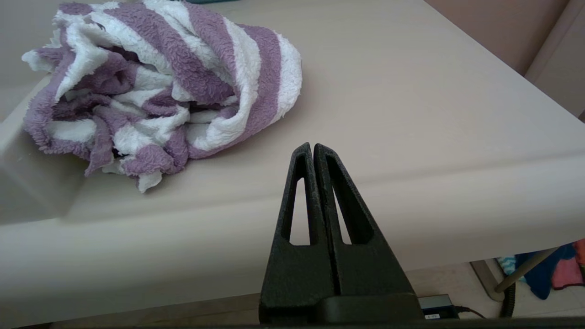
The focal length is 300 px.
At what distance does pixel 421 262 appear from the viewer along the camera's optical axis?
8.28 inches

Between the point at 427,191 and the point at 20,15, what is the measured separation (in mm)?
497

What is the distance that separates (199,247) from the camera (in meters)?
0.184

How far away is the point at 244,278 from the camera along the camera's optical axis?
0.198 m

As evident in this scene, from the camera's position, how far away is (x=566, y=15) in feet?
1.506

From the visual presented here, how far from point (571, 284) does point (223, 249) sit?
126.5 cm

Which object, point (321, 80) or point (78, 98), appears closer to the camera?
point (78, 98)

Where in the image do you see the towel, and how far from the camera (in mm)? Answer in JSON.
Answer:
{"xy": [160, 91], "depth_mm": 214}

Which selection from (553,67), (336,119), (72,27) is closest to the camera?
(72,27)

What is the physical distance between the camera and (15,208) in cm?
18.2

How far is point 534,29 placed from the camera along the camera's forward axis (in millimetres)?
500

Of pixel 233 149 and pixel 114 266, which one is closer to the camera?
pixel 114 266

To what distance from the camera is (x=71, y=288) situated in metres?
0.186

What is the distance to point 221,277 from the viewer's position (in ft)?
0.632

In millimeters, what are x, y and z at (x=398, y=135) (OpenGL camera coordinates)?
(81, 24, -229)

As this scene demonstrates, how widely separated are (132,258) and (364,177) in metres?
0.160

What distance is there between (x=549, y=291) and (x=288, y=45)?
3.955 ft

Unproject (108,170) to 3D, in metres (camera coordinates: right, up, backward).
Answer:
(-0.132, -0.004, -0.208)
